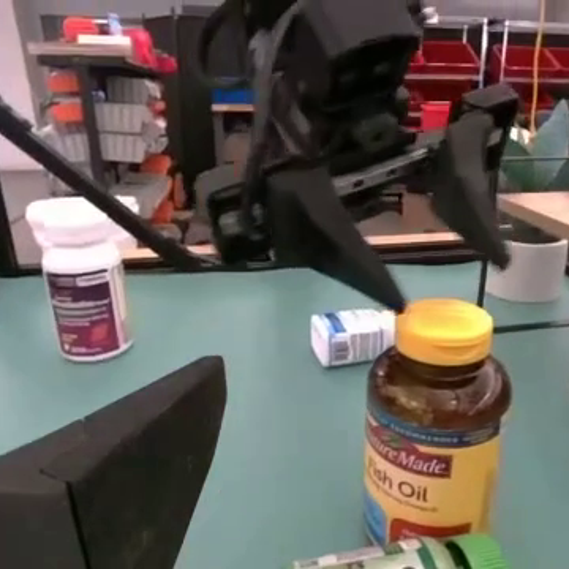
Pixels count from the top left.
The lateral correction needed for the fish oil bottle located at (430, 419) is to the right.
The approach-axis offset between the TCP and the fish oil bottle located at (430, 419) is 10 centimeters.
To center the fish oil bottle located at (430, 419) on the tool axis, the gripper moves 3 centimeters to the right and 8 centimeters down.
